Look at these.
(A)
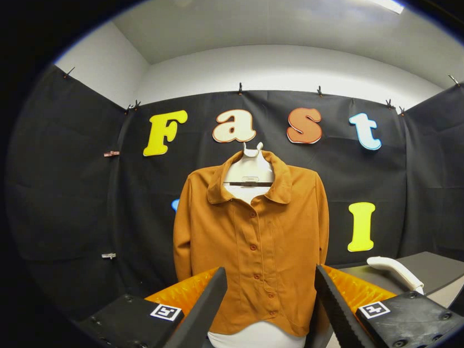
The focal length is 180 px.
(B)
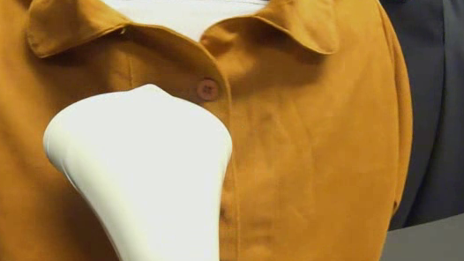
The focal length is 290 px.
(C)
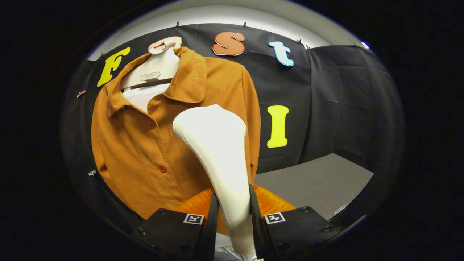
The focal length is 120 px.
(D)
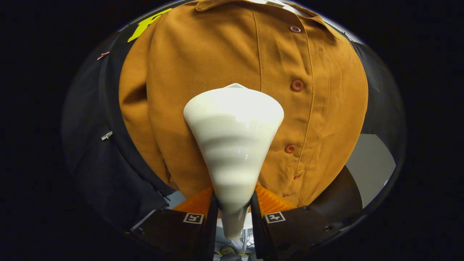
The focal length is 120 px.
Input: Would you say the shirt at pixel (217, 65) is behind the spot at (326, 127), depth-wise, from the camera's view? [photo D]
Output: No.
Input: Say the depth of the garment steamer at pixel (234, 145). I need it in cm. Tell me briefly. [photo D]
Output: Roughly 9.3 centimetres.
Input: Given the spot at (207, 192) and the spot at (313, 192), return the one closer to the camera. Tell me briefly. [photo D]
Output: The spot at (207, 192), I think.
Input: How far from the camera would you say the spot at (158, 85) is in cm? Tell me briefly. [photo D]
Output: 8.7 centimetres, roughly.
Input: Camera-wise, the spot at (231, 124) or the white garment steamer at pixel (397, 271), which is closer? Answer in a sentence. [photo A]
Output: The white garment steamer at pixel (397, 271) is nearer.
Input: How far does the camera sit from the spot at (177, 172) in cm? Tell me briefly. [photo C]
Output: Roughly 19.7 centimetres from the viewpoint.
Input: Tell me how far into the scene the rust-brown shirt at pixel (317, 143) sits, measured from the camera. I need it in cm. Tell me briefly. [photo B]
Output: Estimated at 19.7 centimetres.
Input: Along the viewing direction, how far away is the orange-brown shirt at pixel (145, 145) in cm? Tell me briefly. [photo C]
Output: 16.9 centimetres.
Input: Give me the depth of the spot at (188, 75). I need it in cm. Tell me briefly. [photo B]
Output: 15.9 centimetres or so.
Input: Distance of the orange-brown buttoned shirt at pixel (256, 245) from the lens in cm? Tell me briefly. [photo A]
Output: Roughly 42.5 centimetres from the viewpoint.
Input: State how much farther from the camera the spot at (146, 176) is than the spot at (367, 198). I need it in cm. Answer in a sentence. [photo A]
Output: Depth difference is 25.5 centimetres.
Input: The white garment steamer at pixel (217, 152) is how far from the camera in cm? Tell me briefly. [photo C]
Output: Depth: 11.4 centimetres.
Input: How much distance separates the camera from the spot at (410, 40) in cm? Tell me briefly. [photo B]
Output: Estimated at 77.4 centimetres.
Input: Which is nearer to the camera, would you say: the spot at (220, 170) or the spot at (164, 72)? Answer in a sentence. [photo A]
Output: The closer one is the spot at (220, 170).
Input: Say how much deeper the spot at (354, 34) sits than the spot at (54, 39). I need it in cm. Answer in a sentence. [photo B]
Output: That's about 7.1 centimetres.
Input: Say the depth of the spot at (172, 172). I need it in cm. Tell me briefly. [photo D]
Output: Looks like 13.9 centimetres.
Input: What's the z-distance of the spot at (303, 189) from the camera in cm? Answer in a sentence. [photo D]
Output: It's roughly 20.4 centimetres from the lens.
